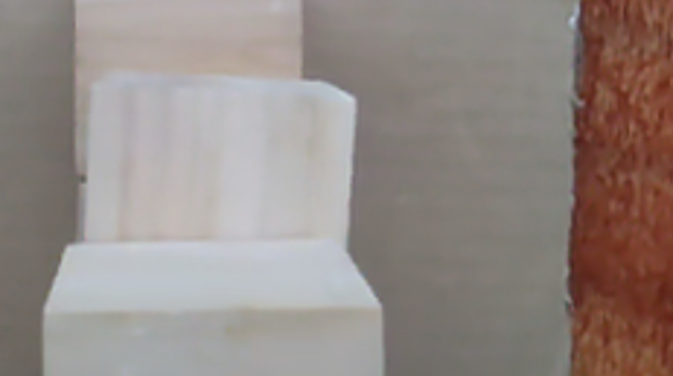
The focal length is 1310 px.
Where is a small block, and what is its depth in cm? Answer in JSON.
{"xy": [199, 16], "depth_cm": 34.6}
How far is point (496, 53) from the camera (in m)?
0.41
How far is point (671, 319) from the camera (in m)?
0.43
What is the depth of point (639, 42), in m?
0.42
